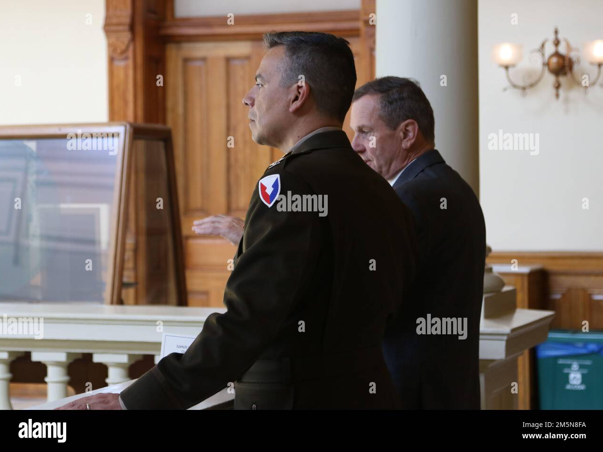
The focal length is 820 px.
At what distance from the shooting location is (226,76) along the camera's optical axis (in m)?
6.05

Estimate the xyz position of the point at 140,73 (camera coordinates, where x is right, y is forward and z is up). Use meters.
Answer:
(-1.14, 5.84, 1.08)

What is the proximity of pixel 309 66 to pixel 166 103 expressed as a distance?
16.0 ft

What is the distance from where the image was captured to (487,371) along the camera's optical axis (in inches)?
91.5

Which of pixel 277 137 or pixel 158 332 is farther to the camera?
pixel 158 332

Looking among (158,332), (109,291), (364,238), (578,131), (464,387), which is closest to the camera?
(364,238)

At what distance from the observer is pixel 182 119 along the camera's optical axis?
240 inches

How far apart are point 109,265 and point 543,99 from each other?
3652 mm

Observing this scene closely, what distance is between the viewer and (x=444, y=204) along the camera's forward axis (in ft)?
6.03

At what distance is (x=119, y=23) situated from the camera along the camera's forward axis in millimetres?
5821

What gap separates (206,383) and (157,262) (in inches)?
85.3

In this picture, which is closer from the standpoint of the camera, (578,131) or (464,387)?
(464,387)

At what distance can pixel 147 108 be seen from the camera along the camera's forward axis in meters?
5.91

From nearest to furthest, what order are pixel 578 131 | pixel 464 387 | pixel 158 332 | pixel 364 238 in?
pixel 364 238
pixel 464 387
pixel 158 332
pixel 578 131

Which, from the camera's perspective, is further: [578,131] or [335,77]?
[578,131]

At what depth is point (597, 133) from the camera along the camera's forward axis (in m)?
5.54

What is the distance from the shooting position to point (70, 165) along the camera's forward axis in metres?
3.17

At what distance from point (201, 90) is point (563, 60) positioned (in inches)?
101

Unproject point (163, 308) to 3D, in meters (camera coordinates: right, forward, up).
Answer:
(-0.41, 2.46, -0.25)

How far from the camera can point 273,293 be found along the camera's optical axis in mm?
1231

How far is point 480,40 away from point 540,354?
2.20 meters

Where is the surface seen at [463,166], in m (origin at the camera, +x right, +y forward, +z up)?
(0.51, 2.58, 0.19)

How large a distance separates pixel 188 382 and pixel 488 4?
16.5 ft
